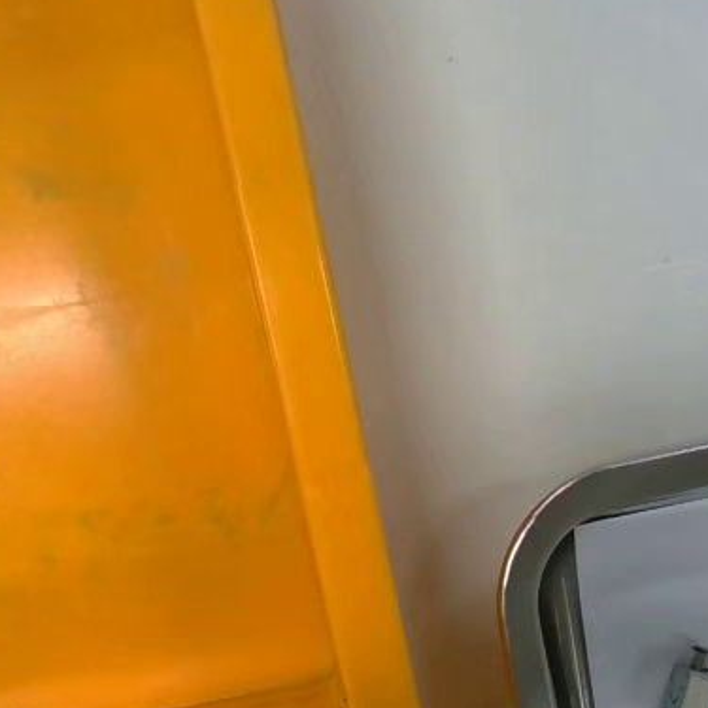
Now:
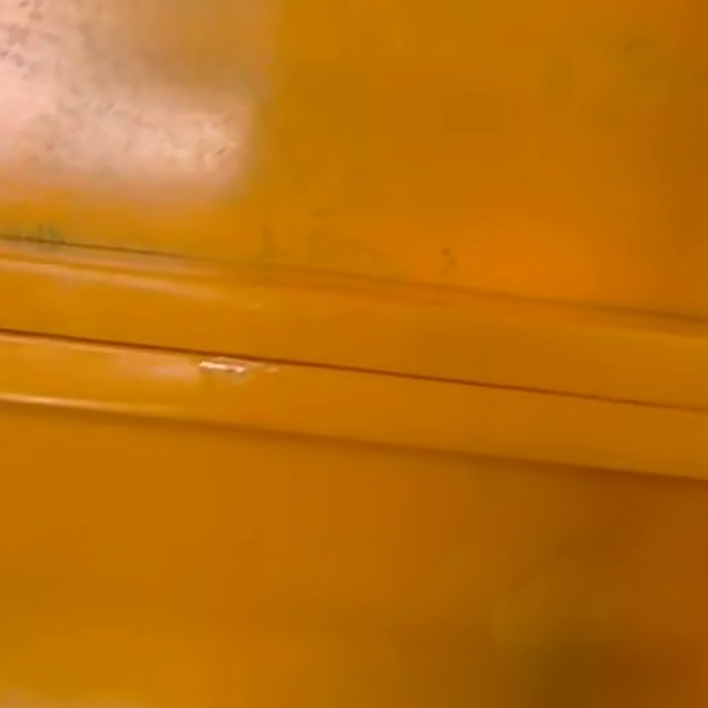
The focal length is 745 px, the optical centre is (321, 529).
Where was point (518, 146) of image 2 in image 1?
[38, 620]
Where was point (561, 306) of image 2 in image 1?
out of view
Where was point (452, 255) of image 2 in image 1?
out of view
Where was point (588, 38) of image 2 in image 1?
[54, 529]
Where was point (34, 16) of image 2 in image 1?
out of view
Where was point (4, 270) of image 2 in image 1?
out of view
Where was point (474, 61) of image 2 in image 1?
out of view
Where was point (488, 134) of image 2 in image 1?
[10, 620]
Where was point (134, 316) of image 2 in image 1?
out of view
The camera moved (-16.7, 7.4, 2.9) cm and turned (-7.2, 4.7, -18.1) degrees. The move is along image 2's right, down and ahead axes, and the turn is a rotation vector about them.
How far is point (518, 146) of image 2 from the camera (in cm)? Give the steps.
Same point in image 1: (38, 620)
Lens distortion: small
Corrected for the turn = (38, 620) rotated by (7.2, -4.7, 18.1) degrees = (-34, 424)
Disparity in x = -34 − 518 = -552 px
Pixels from centre = -34 − 321 = -355 px
Depth = (focal length × move right − pixels from centre × move ahead) ÷ disparity = (745 × (-16.7) − (-355) × 2.9) ÷ (-552) = (-12441.5 − (-1029.5)) ÷ (-552) = -11412 ÷ (-552) = 20.7 cm
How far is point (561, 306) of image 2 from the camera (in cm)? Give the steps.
Same point in image 1: out of view, so can't triangulate
Estimated depth ≈ 21.8 cm
